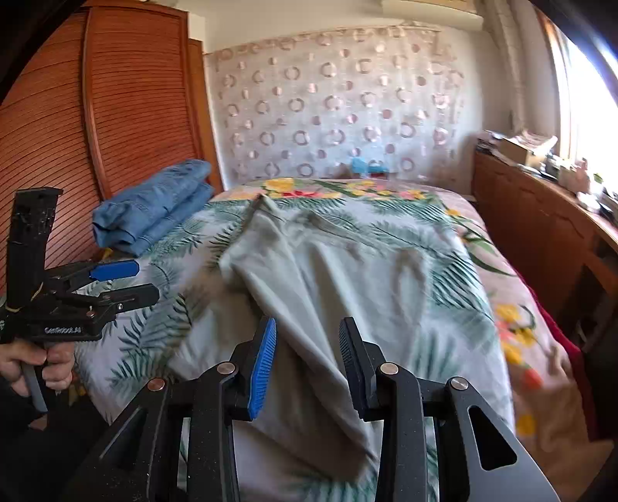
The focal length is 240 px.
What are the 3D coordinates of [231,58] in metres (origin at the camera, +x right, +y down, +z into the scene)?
(-0.736, -2.111, 1.781)

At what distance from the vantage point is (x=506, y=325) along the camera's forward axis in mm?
467

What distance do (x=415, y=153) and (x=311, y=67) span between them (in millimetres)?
1242

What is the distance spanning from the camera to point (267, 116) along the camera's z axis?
2.113 m

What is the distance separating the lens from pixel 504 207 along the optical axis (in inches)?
54.57

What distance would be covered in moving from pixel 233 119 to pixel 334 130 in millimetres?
1029

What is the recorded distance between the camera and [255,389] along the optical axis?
0.073 meters

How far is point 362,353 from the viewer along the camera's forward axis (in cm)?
8.6

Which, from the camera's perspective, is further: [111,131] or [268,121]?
[268,121]

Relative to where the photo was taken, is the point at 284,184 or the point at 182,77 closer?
the point at 182,77

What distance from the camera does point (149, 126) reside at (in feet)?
3.062

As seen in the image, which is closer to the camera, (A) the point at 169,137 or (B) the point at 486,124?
(A) the point at 169,137

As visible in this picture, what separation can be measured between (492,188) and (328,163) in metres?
1.506

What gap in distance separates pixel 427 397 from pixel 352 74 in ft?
8.088

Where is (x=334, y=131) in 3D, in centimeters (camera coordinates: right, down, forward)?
(25.9, -129.3, 209.3)

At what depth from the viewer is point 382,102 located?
1.825m

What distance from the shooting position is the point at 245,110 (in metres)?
2.105
